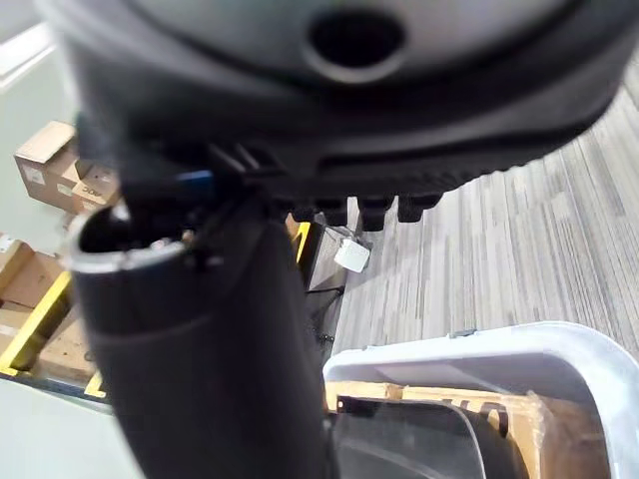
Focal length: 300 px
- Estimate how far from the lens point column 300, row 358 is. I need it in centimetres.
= 7.0
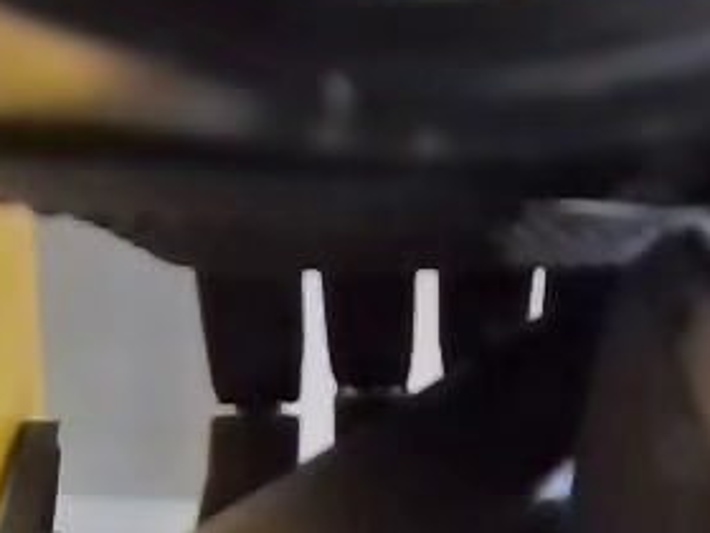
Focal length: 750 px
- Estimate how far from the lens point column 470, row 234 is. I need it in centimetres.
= 6.3
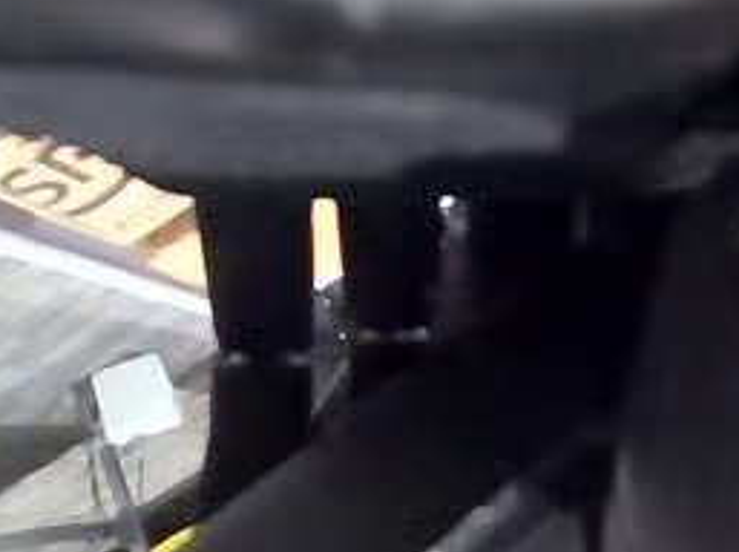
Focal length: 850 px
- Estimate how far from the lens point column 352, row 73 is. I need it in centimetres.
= 5.2
